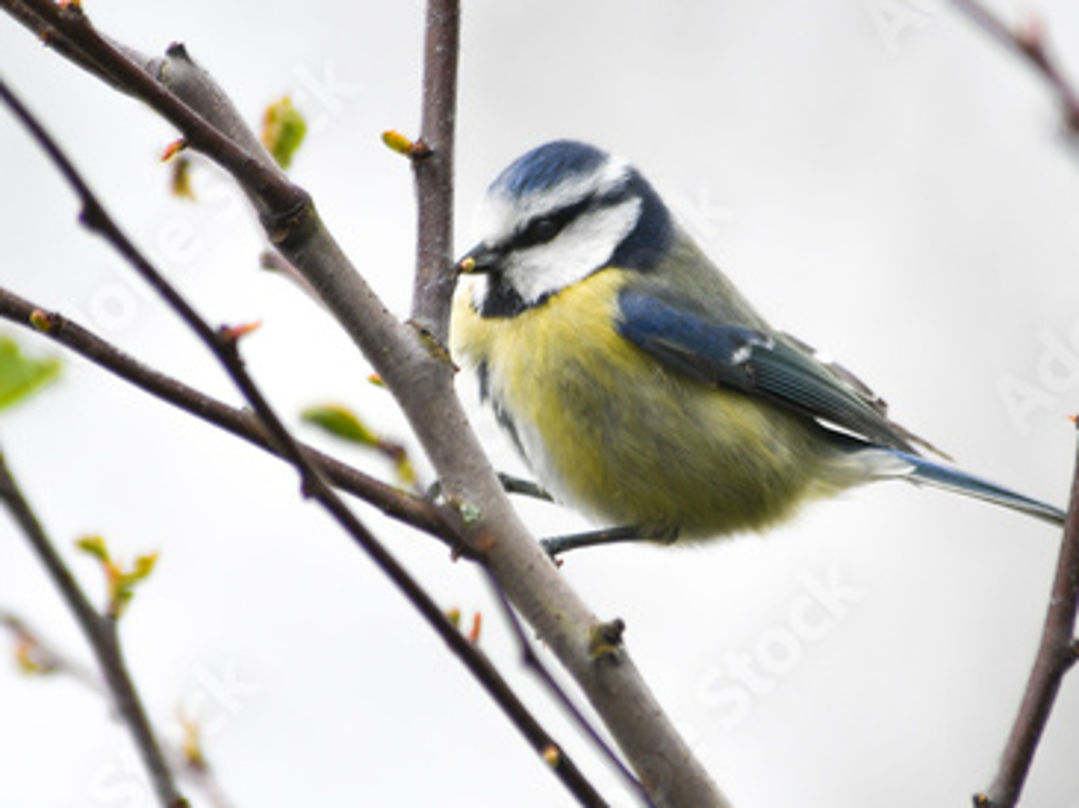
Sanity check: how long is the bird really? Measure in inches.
4.2 inches.

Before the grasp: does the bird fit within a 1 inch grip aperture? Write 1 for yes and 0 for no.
0

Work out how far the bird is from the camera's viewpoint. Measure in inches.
15.0 inches.

